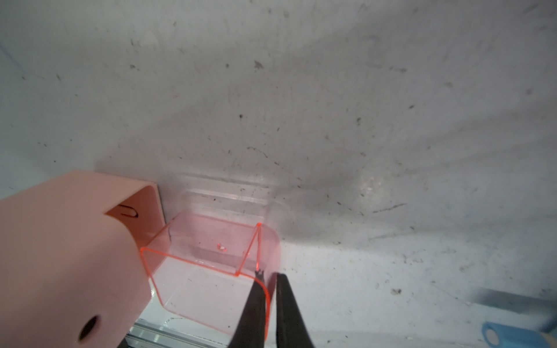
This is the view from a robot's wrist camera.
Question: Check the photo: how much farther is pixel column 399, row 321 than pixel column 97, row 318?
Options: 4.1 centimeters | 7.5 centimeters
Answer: 4.1 centimeters

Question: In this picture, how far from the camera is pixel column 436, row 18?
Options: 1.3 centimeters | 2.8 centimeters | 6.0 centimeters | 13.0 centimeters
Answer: 6.0 centimeters

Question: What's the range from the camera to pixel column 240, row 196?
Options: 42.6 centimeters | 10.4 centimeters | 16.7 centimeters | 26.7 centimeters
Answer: 10.4 centimeters

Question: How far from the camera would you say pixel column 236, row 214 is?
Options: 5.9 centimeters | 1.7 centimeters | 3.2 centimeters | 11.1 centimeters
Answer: 11.1 centimeters

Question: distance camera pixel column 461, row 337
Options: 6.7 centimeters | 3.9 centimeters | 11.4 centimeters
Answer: 11.4 centimeters

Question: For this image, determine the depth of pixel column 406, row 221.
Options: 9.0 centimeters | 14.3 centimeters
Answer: 9.0 centimeters

